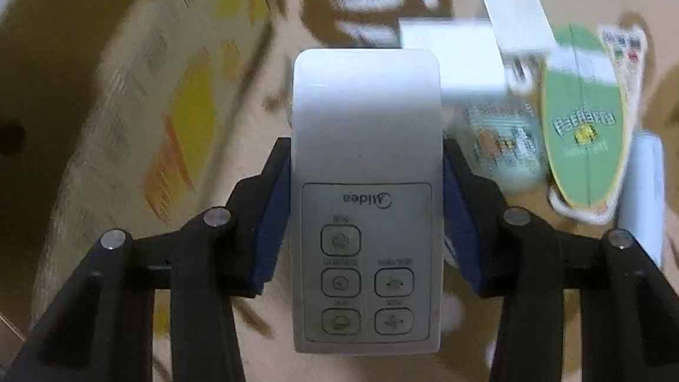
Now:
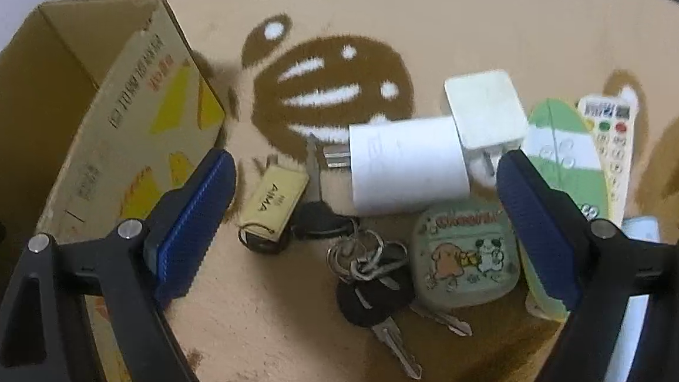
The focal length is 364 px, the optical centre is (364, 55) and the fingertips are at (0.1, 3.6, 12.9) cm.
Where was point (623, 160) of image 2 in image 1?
[634, 84]
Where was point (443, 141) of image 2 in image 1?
[483, 41]
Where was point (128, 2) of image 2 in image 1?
out of view
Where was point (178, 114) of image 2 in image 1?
[236, 4]
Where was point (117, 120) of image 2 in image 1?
out of view
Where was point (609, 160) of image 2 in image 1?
[623, 81]
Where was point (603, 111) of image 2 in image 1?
[617, 40]
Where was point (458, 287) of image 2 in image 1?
[497, 168]
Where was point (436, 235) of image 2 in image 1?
[477, 119]
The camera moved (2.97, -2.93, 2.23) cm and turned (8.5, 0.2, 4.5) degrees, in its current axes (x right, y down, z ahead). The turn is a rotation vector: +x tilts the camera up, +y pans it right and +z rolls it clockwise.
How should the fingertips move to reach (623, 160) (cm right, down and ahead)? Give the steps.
In image 1: (634, 84)
Lens distortion: too large to triangulate
Estimated depth ≈ 16.9 cm
Right of the camera ≈ 15.4 cm
Down from the camera ≈ 6.3 cm
From the fingertips = (right, down, depth) − fingertips = (15.4, 6.3, 16.9) − (0.1, 3.6, 12.9) = (15.3, 2.7, 4.0) cm
Is that point where the fingertips would close? no
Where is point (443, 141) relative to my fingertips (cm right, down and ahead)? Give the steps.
In image 1: (483, 41)
Lens distortion: too large to triangulate
Estimated depth ≈ 19.3 cm
Right of the camera ≈ 4.3 cm
Down from the camera ≈ 4.8 cm
From the fingertips = (right, down, depth) − fingertips = (4.3, 4.8, 19.3) − (0.1, 3.6, 12.9) = (4.2, 1.2, 6.4) cm
Is that point where the fingertips would close? no
